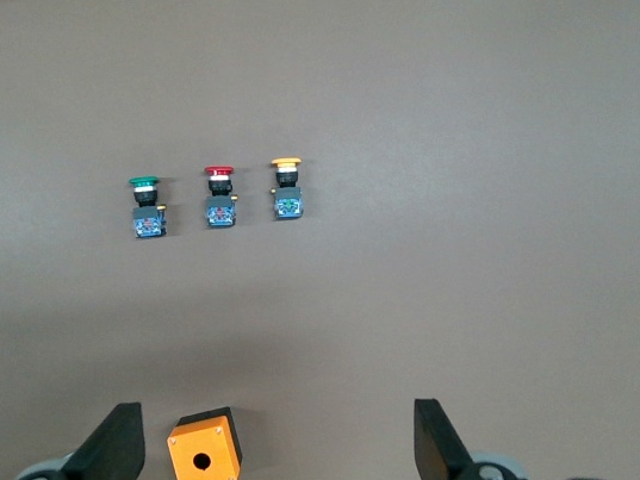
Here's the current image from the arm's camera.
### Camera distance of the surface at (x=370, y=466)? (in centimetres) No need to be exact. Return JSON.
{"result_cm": 65}

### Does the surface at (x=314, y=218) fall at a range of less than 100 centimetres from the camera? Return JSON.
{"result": true}

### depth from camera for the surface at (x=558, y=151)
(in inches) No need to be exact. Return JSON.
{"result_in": 25}

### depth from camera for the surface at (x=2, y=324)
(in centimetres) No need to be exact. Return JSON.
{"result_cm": 62}

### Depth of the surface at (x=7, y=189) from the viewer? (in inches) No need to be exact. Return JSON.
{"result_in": 24}

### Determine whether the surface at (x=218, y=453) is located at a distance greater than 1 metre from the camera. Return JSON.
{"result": false}

